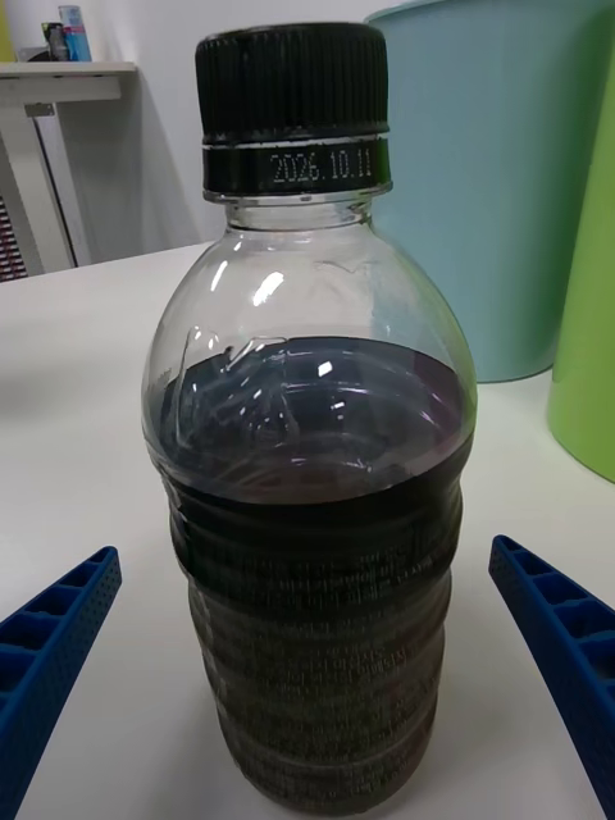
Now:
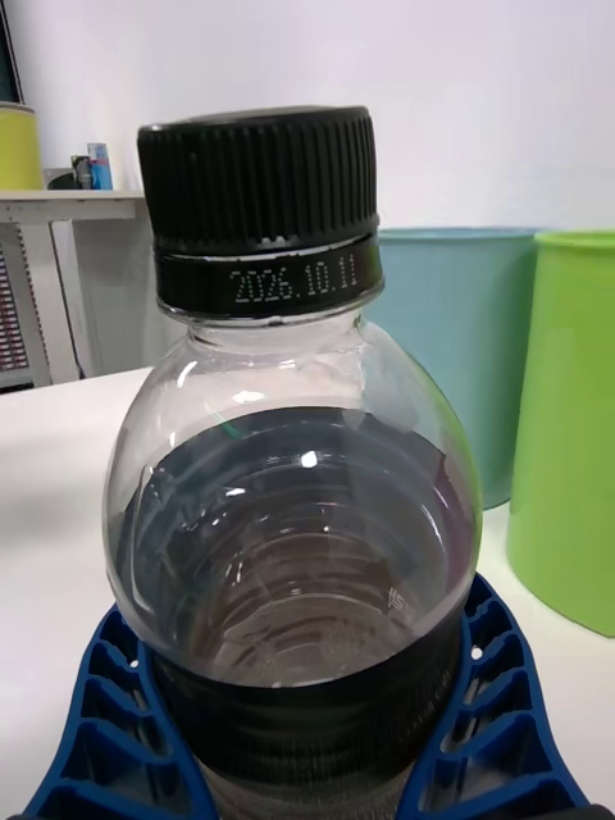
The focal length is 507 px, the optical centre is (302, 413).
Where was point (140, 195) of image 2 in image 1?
[124, 68]
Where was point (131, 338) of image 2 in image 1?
[131, 242]
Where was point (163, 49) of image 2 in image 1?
out of view
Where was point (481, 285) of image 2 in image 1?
[533, 64]
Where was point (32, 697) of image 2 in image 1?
out of view
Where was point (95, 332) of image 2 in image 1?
[95, 240]
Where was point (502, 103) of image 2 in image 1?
out of view
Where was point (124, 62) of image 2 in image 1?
out of view
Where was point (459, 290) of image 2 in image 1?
[502, 75]
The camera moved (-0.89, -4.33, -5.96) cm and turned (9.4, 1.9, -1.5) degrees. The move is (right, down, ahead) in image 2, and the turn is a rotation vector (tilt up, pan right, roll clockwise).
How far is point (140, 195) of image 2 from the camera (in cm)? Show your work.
Same point in image 1: (124, 68)
Lens distortion: too large to triangulate
Depth by eye ≈ 135.3 cm
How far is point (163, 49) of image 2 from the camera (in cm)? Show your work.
Same point in image 1: out of view, so can't triangulate
Depth by eye ≈ 108.1 cm
